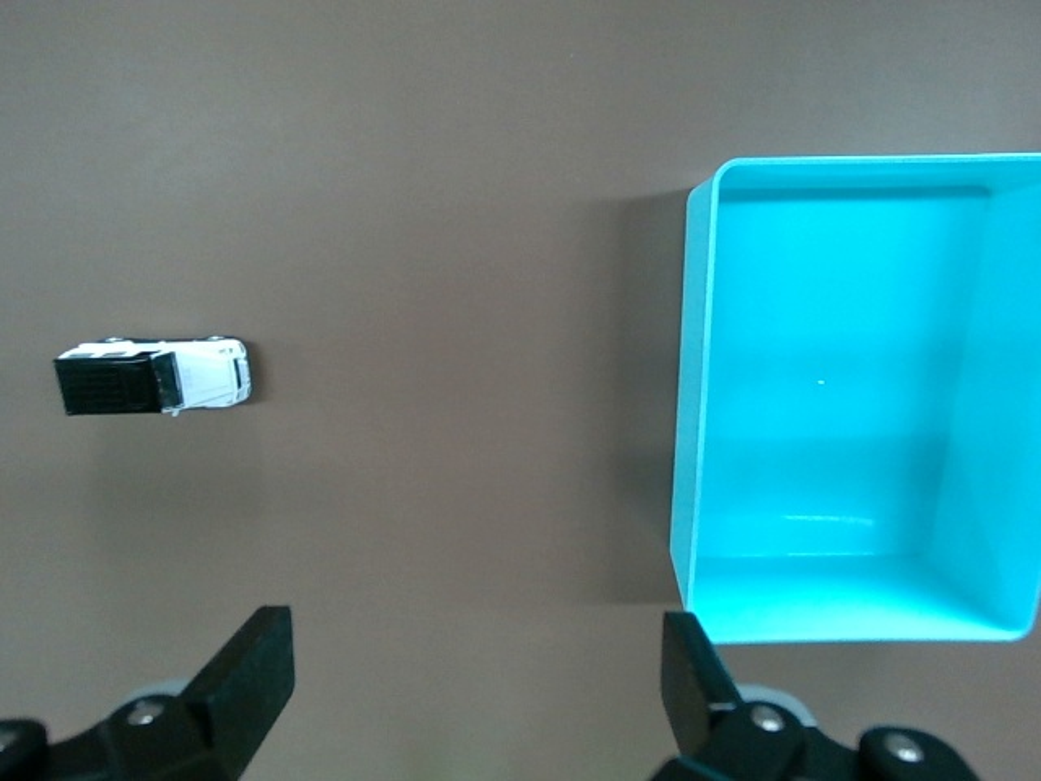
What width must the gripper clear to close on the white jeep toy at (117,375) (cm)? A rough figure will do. 5 centimetres.
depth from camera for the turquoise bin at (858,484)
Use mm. 515 millimetres.
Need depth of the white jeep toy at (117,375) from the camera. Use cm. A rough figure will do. 44 centimetres.
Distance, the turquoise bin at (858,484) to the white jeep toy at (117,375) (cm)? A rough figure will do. 57 centimetres.
